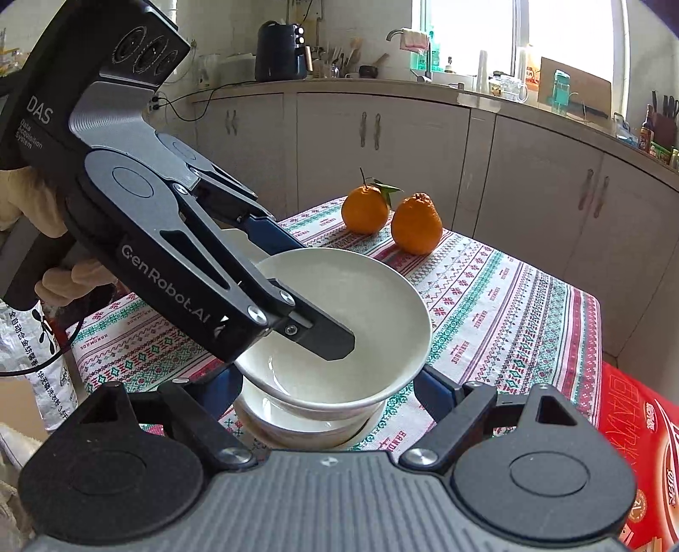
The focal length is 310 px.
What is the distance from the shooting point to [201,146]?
172.8 centimetres

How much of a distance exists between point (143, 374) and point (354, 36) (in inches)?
71.19

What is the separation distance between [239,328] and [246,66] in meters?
1.763

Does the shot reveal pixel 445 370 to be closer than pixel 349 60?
Yes

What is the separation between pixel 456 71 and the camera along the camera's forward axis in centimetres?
117.6

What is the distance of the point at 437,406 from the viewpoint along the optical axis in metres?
0.108

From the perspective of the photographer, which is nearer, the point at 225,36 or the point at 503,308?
the point at 503,308

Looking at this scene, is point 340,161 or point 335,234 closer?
point 335,234

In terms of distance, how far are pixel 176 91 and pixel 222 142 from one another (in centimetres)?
46.5

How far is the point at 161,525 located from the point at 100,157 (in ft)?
0.347

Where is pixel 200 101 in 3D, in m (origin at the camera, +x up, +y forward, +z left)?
(1.114, 1.502, 0.749)

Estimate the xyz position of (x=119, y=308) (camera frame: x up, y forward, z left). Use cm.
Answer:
(-2.2, 35.1, 27.7)

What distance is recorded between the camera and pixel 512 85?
79.5 cm

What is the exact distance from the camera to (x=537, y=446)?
51 mm

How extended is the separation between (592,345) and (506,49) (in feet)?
4.909

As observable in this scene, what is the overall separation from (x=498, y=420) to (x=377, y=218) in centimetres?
44.4

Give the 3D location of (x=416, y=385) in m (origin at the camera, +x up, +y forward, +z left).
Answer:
(-0.040, 0.125, -0.037)

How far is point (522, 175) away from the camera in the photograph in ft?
2.737

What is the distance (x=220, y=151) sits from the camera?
1652 millimetres

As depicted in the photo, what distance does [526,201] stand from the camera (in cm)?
86.7

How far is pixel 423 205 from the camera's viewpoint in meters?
0.433

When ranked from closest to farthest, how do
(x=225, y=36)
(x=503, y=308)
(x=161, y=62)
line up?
(x=161, y=62)
(x=503, y=308)
(x=225, y=36)

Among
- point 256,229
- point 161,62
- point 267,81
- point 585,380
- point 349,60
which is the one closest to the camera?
point 161,62
